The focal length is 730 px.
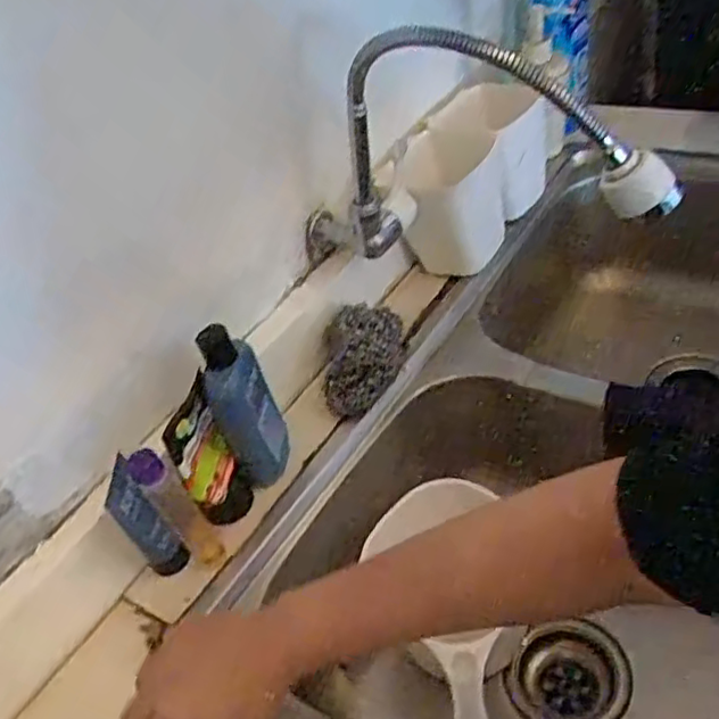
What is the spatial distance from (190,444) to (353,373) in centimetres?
16.9

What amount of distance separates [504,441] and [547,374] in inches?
3.10

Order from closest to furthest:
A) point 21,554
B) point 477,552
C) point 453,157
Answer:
point 477,552 → point 21,554 → point 453,157

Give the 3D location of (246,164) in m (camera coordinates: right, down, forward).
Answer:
(-0.107, -0.184, 0.690)

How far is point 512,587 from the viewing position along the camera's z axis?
40.2 cm

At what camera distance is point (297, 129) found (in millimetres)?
669

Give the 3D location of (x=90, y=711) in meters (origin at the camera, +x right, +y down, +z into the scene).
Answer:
(-0.199, 0.261, 0.543)

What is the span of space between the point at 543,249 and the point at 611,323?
14.9cm

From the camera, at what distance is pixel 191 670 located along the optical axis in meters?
0.48

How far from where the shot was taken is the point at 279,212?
0.71 m

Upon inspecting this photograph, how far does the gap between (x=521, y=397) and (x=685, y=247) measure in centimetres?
32.4

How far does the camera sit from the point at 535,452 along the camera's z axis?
70.1 cm

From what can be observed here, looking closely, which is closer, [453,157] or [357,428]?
[357,428]

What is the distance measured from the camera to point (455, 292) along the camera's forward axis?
2.652ft

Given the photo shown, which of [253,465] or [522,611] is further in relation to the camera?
[253,465]

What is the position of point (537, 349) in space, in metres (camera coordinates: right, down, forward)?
(0.227, -0.012, 0.935)

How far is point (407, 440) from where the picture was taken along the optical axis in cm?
72.9

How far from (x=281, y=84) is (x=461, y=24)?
1.992 feet

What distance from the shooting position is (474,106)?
30.43 inches

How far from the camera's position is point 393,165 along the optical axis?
2.418 ft

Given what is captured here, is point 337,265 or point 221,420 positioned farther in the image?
point 337,265

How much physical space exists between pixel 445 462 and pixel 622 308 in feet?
1.14

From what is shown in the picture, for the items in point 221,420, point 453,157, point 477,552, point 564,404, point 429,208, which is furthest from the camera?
point 453,157
